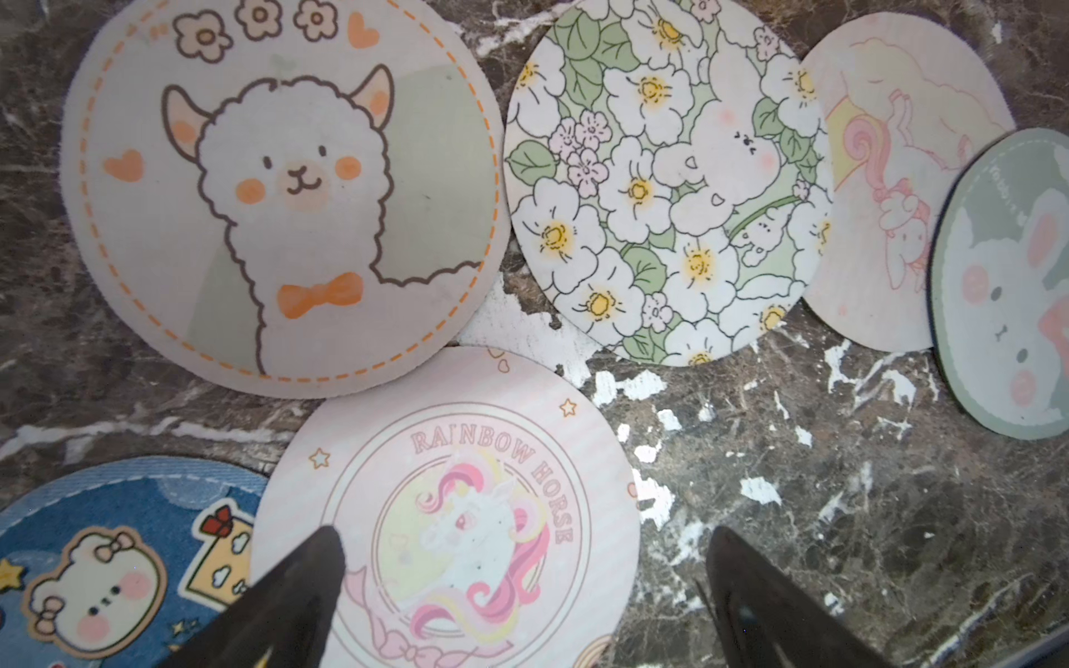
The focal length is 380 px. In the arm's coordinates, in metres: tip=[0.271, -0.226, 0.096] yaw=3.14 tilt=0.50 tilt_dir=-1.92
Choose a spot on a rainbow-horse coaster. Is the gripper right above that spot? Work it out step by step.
Rainbow-horse coaster: at (462, 456)
Spot straight below the gripper: (493, 446)
Offset right in the picture ≈ -0.015 m
Offset up in the picture ≈ -0.004 m
Picture right, in the arm's axes = (cos(yaw), sin(yaw)) = (cos(3.14), sin(3.14)) = (-1.000, 0.002)
Picture up, in the arm's axes = (-sin(yaw), cos(yaw)) = (-0.002, -1.000)
Move = offset right × picture right + offset up × picture up = -0.015 × (-1.000, 0.002) + (-0.004) × (-0.002, -1.000) = (0.015, 0.004) m
New position = tip + move = (0.271, -0.226) + (0.015, 0.004) = (0.286, -0.222) m
Distance to move = √(0.015² + 0.004²) = 0.016 m
Lined up (within 0.02 m)? 0.016 < 0.02, so yes
